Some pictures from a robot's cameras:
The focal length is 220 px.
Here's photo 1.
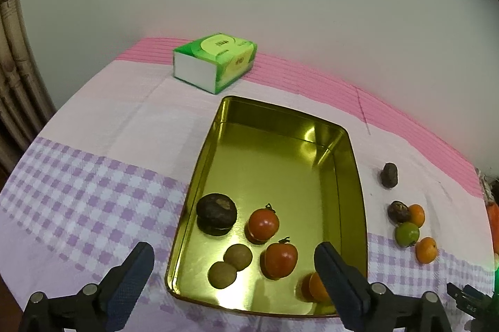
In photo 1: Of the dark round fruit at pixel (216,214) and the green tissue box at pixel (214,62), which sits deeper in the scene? the green tissue box
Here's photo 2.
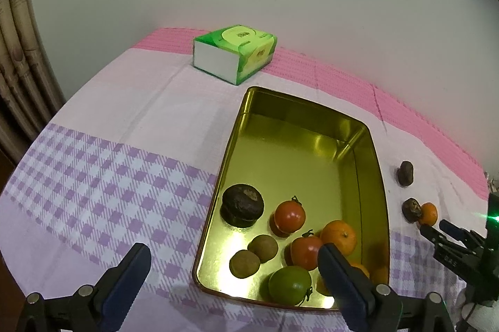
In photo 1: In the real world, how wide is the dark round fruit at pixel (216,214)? around 38 mm
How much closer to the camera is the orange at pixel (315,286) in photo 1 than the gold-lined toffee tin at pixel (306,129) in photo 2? 109 mm
